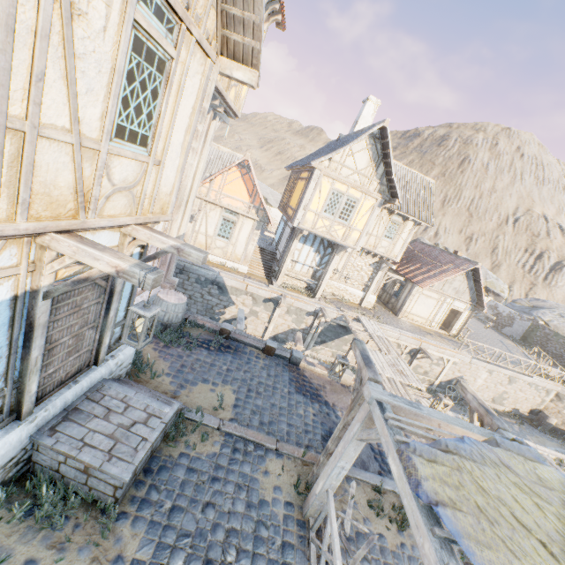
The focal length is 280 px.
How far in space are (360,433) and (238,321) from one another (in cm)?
728

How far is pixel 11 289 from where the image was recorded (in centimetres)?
326

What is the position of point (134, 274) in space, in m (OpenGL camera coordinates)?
(-1.69, 0.10, -3.23)

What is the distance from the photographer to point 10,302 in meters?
3.31

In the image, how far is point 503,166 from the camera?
250ft

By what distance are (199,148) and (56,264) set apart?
622cm

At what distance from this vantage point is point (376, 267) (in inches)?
808

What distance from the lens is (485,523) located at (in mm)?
2934

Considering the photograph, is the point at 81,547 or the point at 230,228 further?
the point at 230,228

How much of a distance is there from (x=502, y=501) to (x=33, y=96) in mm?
6391

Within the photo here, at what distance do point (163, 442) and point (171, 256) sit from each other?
577 cm

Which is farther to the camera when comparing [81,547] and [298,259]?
[298,259]

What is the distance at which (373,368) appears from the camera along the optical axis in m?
5.48

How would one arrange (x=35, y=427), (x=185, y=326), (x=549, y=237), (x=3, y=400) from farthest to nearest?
(x=549, y=237) > (x=185, y=326) > (x=35, y=427) > (x=3, y=400)

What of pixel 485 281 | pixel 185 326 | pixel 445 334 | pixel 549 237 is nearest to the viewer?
pixel 185 326

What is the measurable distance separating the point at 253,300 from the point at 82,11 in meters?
14.1

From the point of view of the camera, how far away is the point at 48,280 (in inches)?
139

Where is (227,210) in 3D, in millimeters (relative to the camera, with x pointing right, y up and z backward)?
(-3171, 4135, -16234)

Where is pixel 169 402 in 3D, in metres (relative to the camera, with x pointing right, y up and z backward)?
(-2.42, -2.55, -6.03)

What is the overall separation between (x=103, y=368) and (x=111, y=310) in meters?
1.33

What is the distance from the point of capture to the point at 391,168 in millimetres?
13820

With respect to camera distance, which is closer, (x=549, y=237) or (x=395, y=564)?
(x=395, y=564)

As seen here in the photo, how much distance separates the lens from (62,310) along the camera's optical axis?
4090mm
